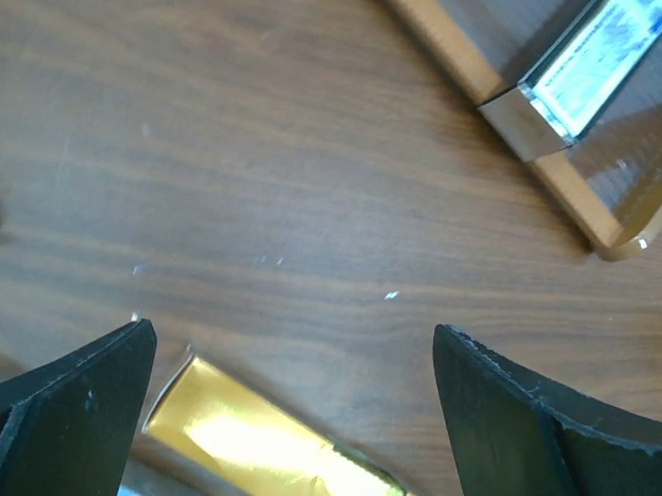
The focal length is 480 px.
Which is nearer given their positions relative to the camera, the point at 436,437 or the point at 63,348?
the point at 63,348

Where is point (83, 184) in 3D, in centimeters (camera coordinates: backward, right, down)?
(-25.3, -13.2, -3.4)

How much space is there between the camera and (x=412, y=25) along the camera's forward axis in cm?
30.0

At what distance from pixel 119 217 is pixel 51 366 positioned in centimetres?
16.9

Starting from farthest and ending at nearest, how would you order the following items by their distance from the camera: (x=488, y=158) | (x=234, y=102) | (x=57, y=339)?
(x=488, y=158), (x=234, y=102), (x=57, y=339)

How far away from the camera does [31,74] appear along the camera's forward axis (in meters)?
0.25

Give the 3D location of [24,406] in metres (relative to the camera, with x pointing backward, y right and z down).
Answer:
(-0.082, -0.054, 0.028)

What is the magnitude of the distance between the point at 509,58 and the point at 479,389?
298 millimetres

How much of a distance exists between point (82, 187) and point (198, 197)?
0.06m

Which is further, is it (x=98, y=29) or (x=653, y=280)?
(x=653, y=280)

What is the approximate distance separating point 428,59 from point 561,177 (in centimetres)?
11.6

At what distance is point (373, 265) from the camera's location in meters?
0.30

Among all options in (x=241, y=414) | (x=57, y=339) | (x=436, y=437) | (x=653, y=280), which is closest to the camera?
(x=241, y=414)

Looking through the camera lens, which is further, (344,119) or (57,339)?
(344,119)

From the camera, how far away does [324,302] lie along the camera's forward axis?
288 millimetres

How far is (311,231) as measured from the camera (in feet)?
0.95

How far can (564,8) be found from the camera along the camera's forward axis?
358mm

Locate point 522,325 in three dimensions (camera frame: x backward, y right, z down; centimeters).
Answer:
(-32.9, 13.0, 5.3)

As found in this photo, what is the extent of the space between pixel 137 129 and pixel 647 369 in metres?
0.39

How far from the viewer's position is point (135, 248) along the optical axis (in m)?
0.26

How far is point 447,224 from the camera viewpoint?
317mm

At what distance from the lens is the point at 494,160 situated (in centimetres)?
33.2

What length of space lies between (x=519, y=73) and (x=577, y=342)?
0.19 metres
